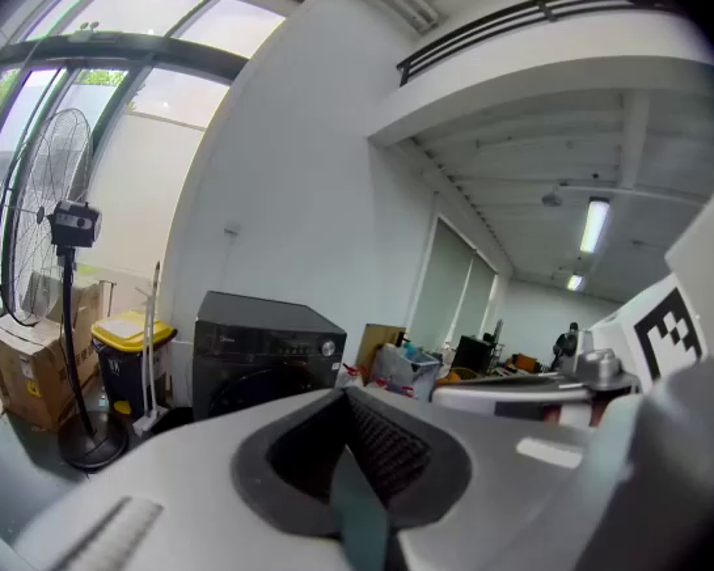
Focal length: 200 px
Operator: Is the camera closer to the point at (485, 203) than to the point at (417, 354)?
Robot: no
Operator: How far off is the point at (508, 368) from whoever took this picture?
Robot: approx. 385 cm
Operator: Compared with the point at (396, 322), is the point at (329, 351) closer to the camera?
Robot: yes
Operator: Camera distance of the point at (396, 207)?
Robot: approx. 190 cm
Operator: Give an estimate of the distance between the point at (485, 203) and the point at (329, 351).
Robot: approx. 292 cm
